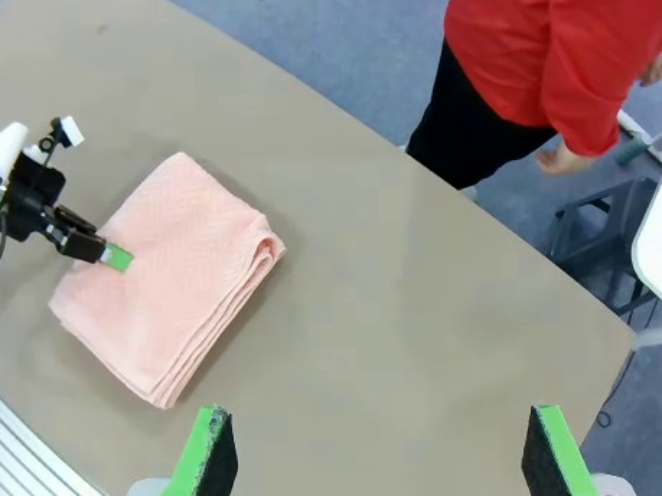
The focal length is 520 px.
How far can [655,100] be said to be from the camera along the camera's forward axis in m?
1.926

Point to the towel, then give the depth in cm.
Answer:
(176, 280), 58.4 cm

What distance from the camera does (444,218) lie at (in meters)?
0.695

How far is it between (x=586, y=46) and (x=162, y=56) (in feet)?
1.910

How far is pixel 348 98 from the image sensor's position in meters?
1.731

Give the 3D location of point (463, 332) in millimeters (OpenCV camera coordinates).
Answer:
(173, 109, 656)

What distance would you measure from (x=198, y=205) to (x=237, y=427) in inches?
10.69

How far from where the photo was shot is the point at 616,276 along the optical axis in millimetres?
1575

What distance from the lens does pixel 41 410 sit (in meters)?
0.584

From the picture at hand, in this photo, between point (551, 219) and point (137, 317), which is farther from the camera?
point (551, 219)

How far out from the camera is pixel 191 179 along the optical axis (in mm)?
613

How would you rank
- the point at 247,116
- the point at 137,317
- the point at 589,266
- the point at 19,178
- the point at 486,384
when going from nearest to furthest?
the point at 19,178, the point at 137,317, the point at 486,384, the point at 247,116, the point at 589,266

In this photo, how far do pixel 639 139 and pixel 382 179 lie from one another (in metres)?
1.642

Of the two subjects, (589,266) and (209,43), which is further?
(589,266)

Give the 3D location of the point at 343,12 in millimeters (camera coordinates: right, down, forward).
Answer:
(40, -892, 1833)

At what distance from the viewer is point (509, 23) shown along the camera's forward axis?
0.598m

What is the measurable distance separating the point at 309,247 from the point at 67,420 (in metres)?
0.390

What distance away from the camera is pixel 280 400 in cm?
61.5
